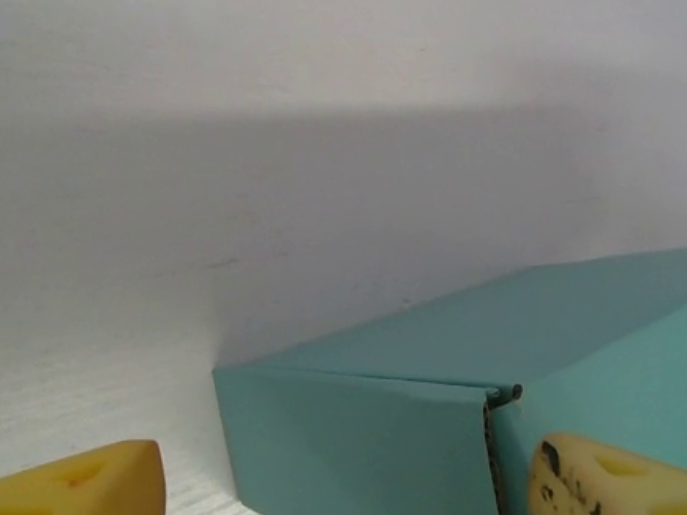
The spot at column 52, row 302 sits fifteen centimetres from the camera.
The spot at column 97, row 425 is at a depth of fifteen centimetres.
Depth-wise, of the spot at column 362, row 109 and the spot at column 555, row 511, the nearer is the spot at column 555, row 511.
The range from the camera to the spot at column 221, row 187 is eighteen centimetres.
